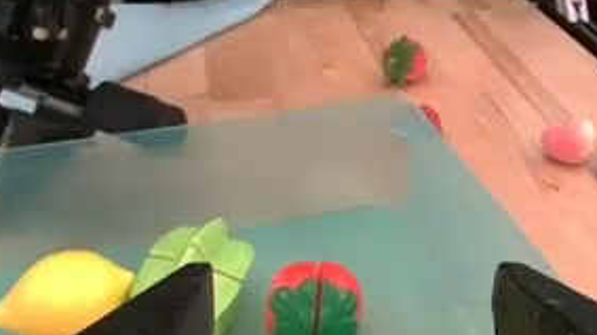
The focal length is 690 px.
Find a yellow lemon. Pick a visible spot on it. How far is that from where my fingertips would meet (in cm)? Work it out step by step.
Where the fingertips would meet: pixel (358, 295), depth ≈ 11.0 cm
Yellow lemon: pixel (70, 287), depth ≈ 29.9 cm
Ahead = object depth − fingertip depth = 29.9 − 11.0 = 18.9 cm
Right of the fingertips ≈ -10.9 cm
Down from the fingertips ≈ 3.0 cm
Total distance = √(ahead² + right² + down²) = √(18.9² + (-10.9)² + 3.0²) = 22.0 cm
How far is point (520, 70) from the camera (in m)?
0.56
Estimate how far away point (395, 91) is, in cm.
52.3
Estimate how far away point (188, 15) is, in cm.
63.4
